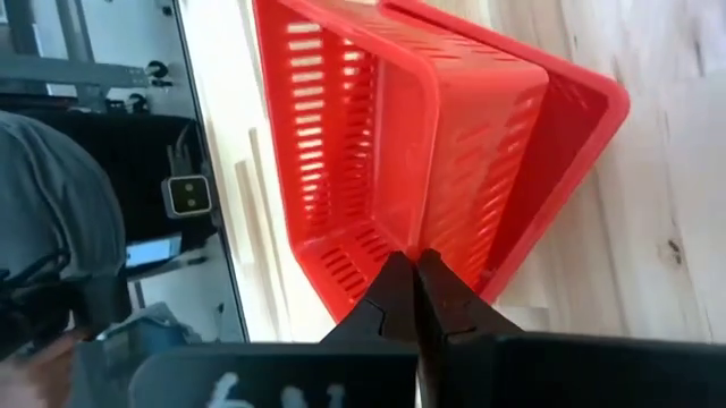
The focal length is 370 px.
**closer to camera: the spot at [500, 82] or the spot at [362, 85]?**
The spot at [500, 82].

**Find out if the spot at [313, 112] is farther than 360 millimeters from the camera
Answer yes or no.**
No.

**Say which is nearer to the lens: the spot at [589, 300] or the spot at [453, 105].**
The spot at [453, 105].

**Between the spot at [439, 292] and the spot at [652, 18], how much farther out is the latter?**
78 millimeters.

**Tell me how far it is between the spot at [313, 112] and the spot at [589, 300].**
170 millimeters.

